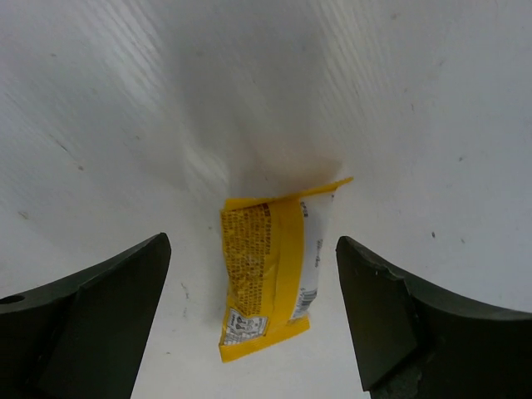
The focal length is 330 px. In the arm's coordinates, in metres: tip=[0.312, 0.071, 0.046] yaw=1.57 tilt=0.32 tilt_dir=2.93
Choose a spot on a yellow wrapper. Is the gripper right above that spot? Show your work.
Yellow wrapper: pixel (272, 238)
Where the gripper would land: (252, 240)
Gap right in the image ≈ 0.009 m
Gap up in the image ≈ 0.003 m
Image right, in the arm's axes = (cos(yaw), sin(yaw)) = (cos(1.57), sin(1.57)) = (0.001, 1.000)
Image up, in the arm's axes = (-sin(yaw), cos(yaw)) = (-1.000, 0.001)
Move = gap right * image right + gap up * image up = 0.009 * (0.001, 1.000) + 0.003 * (-1.000, 0.001) = (-0.003, 0.009) m
New position = tip + move = (0.312, 0.071) + (-0.003, 0.009) = (0.309, 0.080) m
Length of the move = sqrt((-0.003)^2 + 0.009^2) = 0.009 m
Lined up (within 0.02 m)? 0.009 < 0.02, so yes
